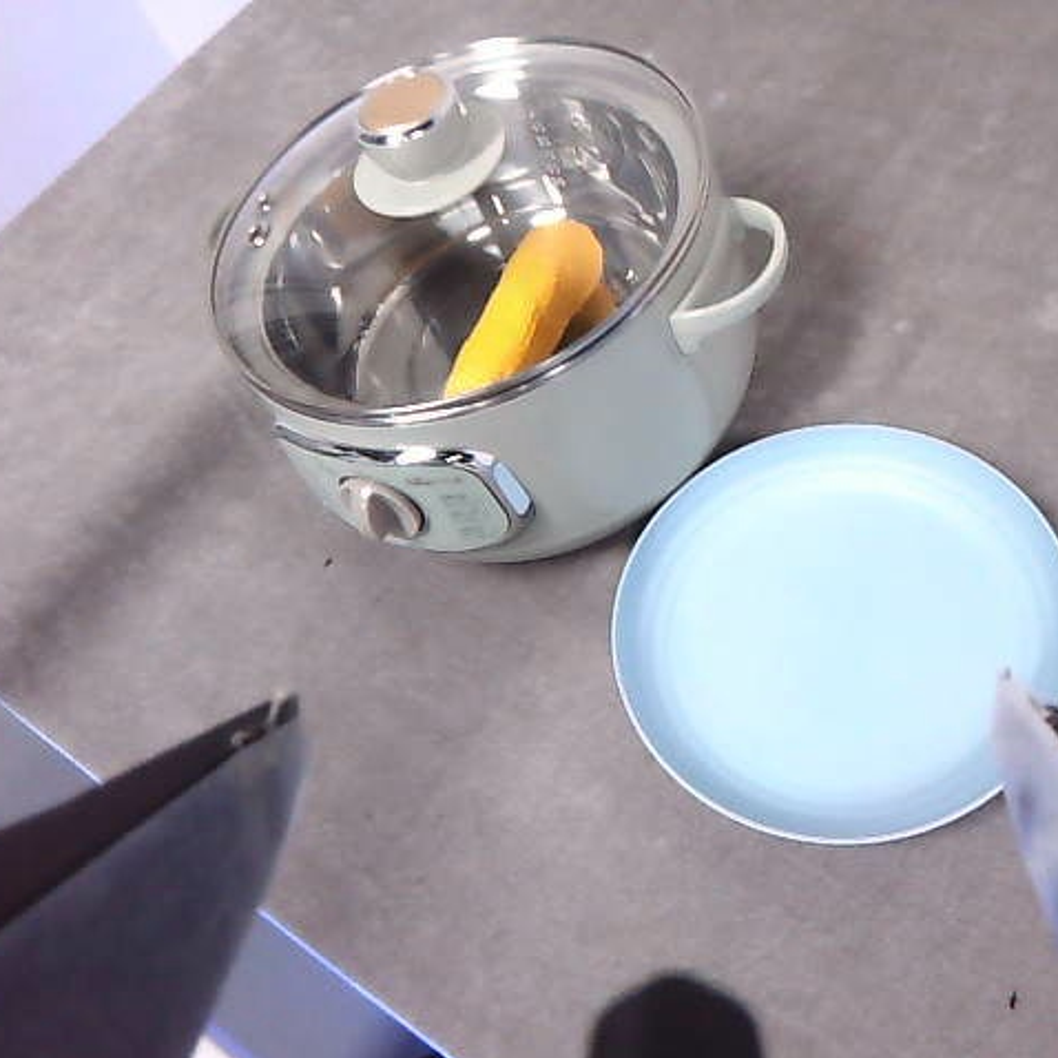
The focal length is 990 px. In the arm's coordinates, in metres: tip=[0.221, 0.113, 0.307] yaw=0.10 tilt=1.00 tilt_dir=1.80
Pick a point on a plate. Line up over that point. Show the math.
Plate: pixel (826, 607)
Where the gripper would land: (804, 1048)
Offset right in the image ≈ 0.024 m
Offset up in the image ≈ 0.176 m
Image right, in the arm's axes = (cos(yaw), sin(yaw)) = (cos(0.10), sin(0.10)) = (0.995, 0.100)
Image up, in the arm's axes = (-sin(yaw), cos(yaw)) = (-0.100, 0.995)
Move = offset right · image right + offset up · image up = 0.024 · (0.995, 0.100) + 0.176 · (-0.100, 0.995) = (0.006, 0.178) m
New position = tip + move = (0.221, 0.113) + (0.006, 0.178) = (0.227, 0.291) m
Distance to move = √(0.006² + 0.178²) = 0.178 m
Lined up already (within 0.02 m)? 0.178 ≥ 0.02, so no
